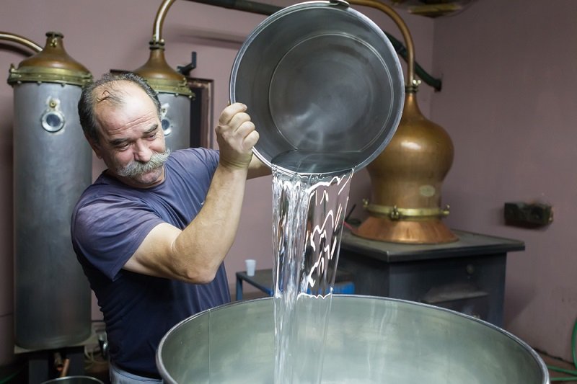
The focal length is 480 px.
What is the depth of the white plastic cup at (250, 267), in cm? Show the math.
Opposite edges: (250, 259), (251, 276)
Physical size ≈ 7.5 cm
Size in the image = √((251 - 250)² + (276 - 259)²) = 17 px
Depth = focal length × physical size / size in the image = 480 × 7.5 / 17 = 211.8 cm
